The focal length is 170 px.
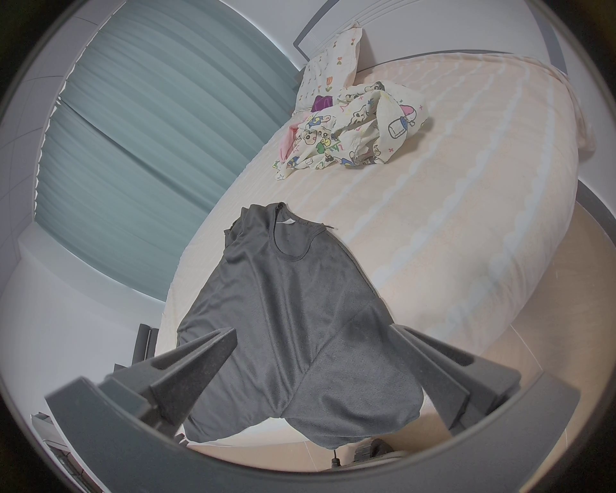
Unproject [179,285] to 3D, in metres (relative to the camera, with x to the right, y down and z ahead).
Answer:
(-0.779, 0.238, 0.841)

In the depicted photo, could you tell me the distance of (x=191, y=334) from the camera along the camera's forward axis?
0.396m

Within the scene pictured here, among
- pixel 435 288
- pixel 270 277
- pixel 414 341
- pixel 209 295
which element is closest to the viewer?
pixel 414 341

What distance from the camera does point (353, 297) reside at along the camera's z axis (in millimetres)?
167

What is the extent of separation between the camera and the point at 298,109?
98.1 centimetres

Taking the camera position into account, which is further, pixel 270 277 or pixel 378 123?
pixel 270 277

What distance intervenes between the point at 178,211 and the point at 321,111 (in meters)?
1.767

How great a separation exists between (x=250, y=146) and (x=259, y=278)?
1549mm

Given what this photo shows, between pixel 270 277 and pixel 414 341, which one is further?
pixel 270 277

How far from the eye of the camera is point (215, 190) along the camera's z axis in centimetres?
147.8

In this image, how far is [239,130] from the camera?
4.128 feet

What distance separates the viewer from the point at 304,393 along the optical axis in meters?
0.139

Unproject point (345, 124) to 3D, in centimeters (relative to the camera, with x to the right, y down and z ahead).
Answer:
(6.1, -19.8, 23.0)

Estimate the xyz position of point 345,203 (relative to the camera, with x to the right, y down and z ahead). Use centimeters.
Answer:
(6.0, -6.9, 25.6)

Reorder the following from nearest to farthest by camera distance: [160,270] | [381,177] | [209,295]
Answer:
[381,177]
[209,295]
[160,270]

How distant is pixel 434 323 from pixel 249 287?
0.982 ft

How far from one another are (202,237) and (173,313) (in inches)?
19.54

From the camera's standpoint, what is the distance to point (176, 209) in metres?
1.409

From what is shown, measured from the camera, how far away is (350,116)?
0.226 metres

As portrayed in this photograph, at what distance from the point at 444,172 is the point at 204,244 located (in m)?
0.966

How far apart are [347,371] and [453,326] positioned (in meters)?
0.102

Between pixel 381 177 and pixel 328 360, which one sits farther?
pixel 381 177

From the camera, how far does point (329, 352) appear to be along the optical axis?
0.490 ft
